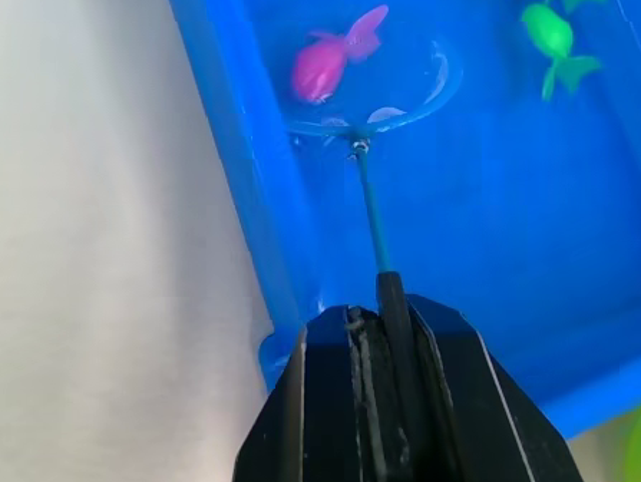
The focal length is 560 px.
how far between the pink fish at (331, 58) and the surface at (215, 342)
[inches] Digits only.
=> 4.3
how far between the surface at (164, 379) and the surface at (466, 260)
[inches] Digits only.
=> 4.7
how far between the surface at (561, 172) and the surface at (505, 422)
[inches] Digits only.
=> 7.7
